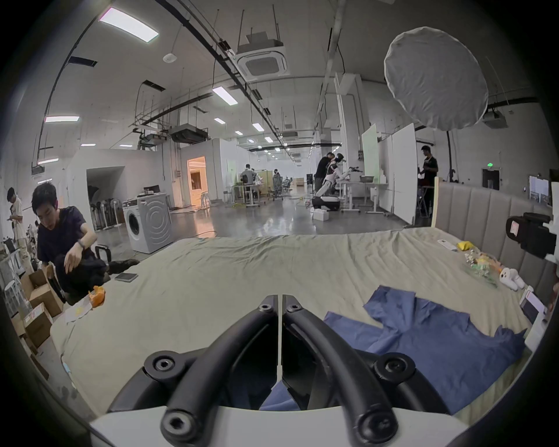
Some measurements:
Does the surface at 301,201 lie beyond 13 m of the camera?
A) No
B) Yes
A)

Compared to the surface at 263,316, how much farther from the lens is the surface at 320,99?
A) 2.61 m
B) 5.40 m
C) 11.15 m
B)

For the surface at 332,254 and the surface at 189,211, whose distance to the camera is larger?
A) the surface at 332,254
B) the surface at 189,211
B)

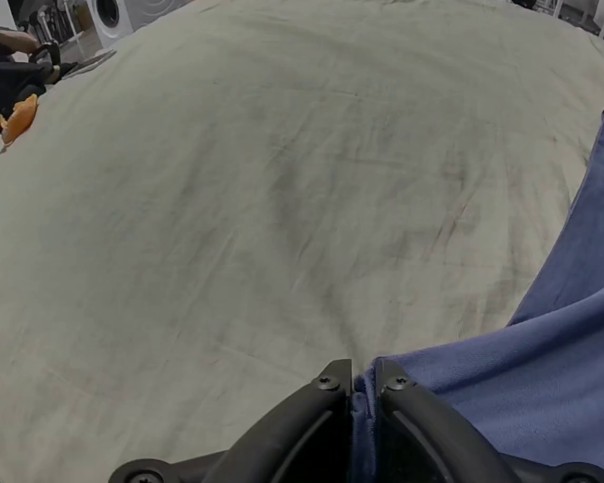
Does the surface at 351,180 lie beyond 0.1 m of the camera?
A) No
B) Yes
B)

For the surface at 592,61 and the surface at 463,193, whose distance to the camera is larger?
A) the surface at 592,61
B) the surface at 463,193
A)

